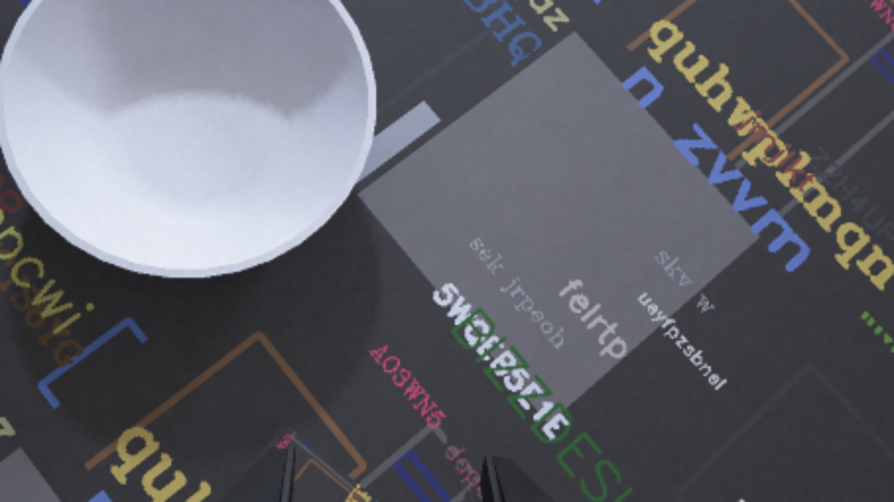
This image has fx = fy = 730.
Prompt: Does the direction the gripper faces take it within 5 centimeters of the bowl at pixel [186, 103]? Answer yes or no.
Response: No

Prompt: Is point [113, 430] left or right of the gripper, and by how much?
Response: 9.8 centimeters left

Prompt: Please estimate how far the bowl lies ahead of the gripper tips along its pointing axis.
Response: 19.5 centimeters

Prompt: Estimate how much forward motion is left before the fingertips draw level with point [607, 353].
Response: 14.4 centimeters

